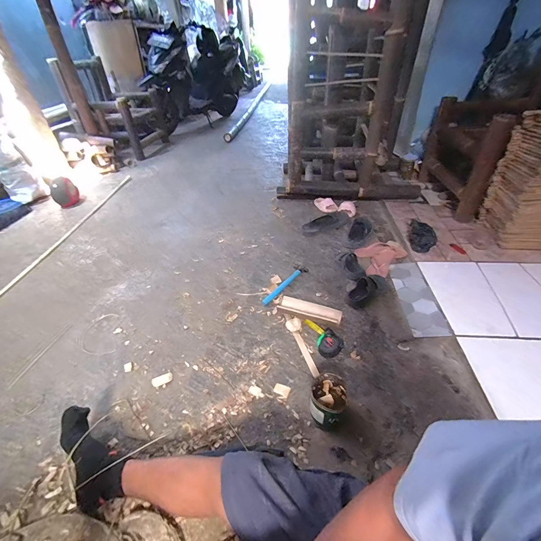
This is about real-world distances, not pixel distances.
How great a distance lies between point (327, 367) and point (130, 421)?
0.60 metres

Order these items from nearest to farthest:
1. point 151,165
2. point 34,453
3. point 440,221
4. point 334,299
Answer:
1. point 34,453
2. point 334,299
3. point 440,221
4. point 151,165

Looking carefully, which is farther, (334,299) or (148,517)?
(334,299)

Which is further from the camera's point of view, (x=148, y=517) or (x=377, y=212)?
(x=377, y=212)

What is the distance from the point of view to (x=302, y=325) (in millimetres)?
1057

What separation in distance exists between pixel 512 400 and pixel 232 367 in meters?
0.78

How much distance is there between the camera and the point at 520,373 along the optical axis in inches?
31.08

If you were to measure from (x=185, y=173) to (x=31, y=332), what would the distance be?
1.49m

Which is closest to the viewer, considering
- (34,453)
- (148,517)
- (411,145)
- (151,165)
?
(148,517)

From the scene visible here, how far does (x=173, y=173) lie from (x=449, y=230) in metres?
1.85

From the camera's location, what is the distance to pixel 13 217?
176.0 centimetres

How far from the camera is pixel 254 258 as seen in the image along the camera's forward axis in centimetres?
137.8

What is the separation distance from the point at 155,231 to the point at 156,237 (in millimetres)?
61

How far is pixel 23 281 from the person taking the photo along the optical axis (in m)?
1.33

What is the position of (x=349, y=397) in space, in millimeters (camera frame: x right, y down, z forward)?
(226, 365, 817)

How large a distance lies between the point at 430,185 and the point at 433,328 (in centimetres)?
110.2

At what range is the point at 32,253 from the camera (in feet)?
4.98

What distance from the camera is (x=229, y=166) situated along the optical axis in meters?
2.30

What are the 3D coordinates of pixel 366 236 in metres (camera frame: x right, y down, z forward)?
(0.472, -0.169, 1.402)

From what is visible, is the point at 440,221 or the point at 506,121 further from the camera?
the point at 440,221

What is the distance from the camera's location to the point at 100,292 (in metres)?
1.24

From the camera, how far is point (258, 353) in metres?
0.97

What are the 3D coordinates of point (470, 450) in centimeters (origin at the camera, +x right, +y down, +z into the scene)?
(16.6, 14.9, 23.6)
